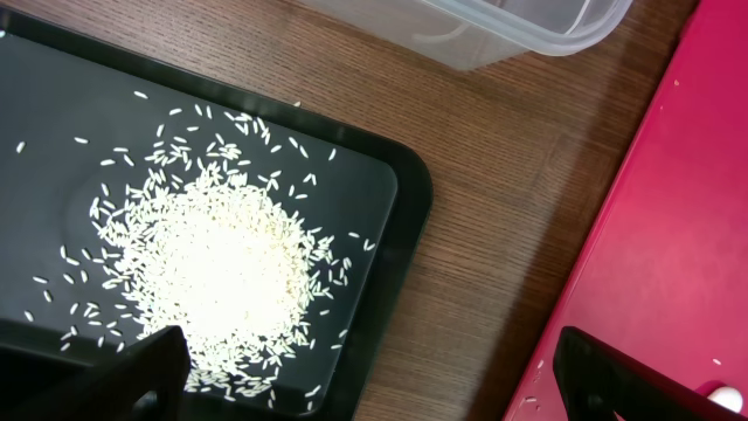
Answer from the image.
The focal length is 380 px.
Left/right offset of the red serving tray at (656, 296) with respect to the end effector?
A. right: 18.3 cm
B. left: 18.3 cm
A. right: 18.3 cm
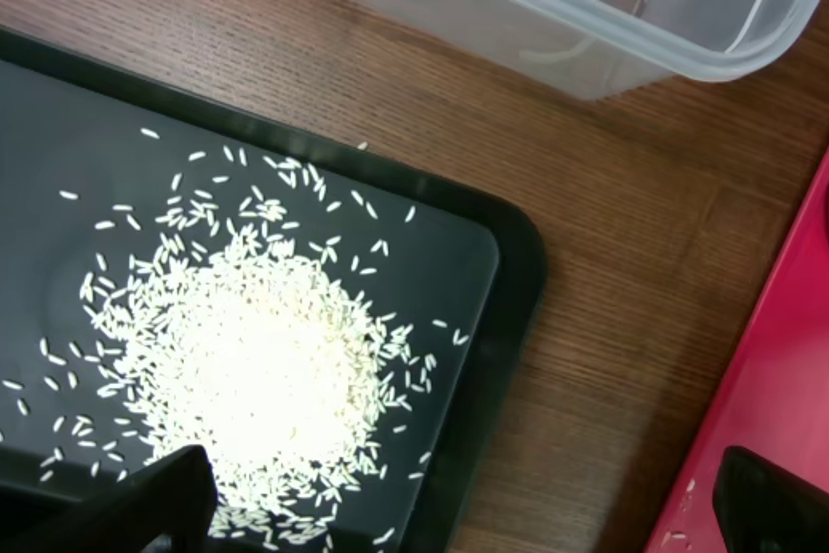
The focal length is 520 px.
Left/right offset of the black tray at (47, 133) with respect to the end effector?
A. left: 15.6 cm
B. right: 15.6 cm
A. left: 15.6 cm
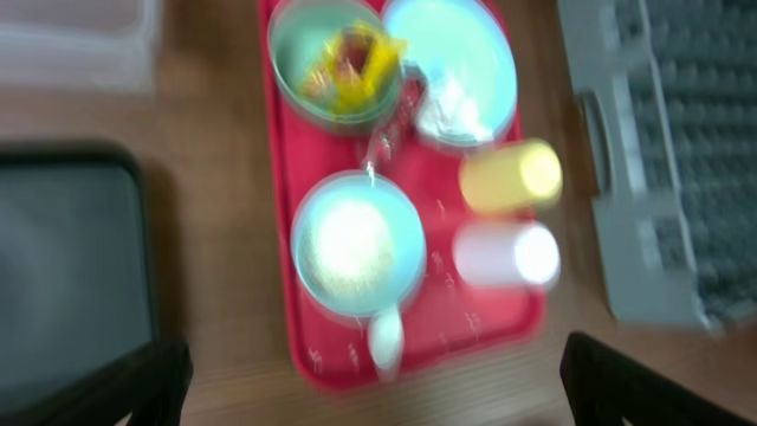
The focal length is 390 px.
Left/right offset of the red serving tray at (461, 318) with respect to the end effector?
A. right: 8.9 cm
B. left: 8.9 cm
A. right: 8.9 cm
